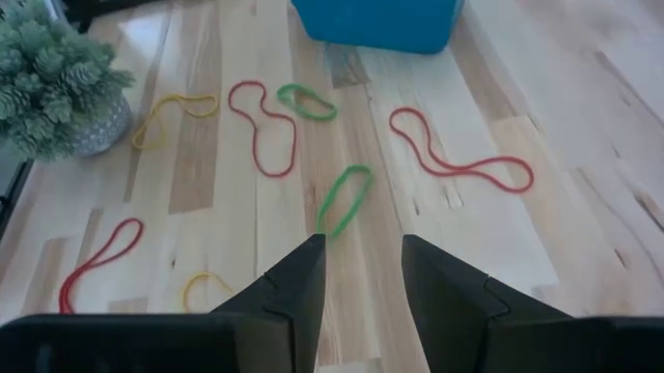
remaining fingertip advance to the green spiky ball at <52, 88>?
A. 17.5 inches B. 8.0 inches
B. 8.0 inches
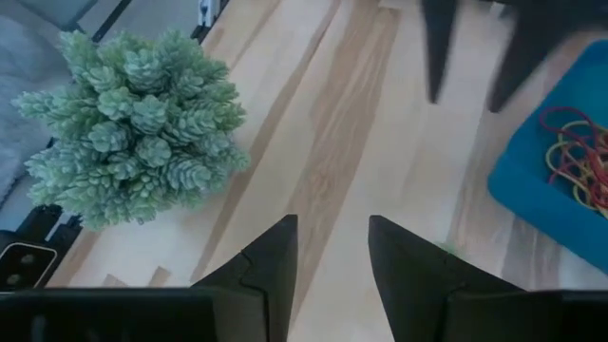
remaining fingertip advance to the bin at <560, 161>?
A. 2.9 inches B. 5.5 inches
B. 5.5 inches
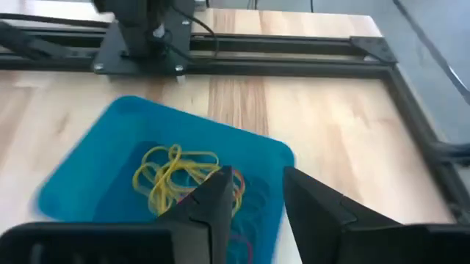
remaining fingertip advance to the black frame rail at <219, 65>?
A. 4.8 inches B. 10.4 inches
B. 10.4 inches
